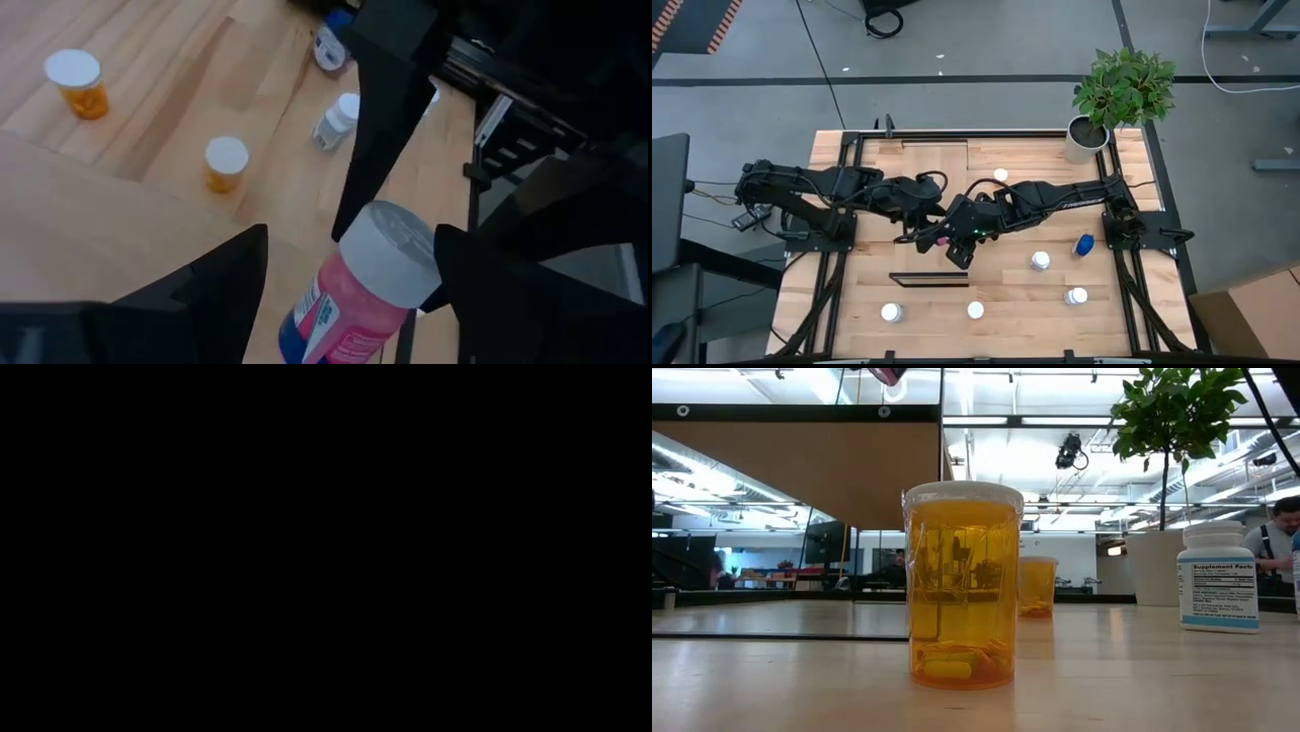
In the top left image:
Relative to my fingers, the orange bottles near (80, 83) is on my left.
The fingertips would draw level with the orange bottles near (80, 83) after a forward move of 23.7 centimetres.
